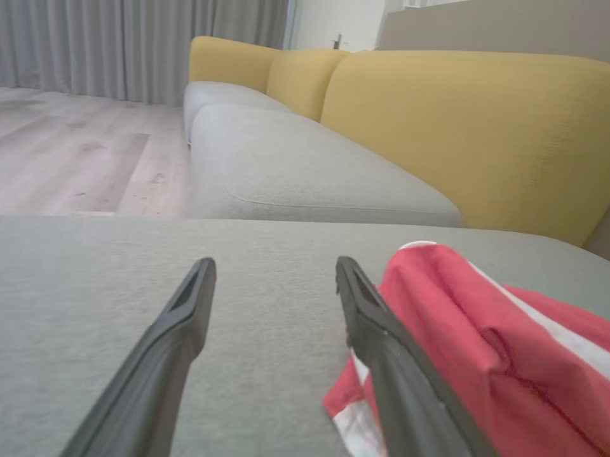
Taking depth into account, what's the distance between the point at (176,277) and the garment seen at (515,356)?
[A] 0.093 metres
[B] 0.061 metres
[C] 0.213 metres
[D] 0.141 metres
[C] 0.213 metres
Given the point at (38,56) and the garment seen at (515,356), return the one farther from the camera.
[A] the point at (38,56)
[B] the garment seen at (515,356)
[A] the point at (38,56)
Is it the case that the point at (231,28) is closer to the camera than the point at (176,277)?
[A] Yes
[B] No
[B] No
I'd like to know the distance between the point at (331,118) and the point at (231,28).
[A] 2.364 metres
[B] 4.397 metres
[A] 2.364 metres
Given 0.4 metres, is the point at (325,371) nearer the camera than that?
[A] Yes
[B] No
[A] Yes
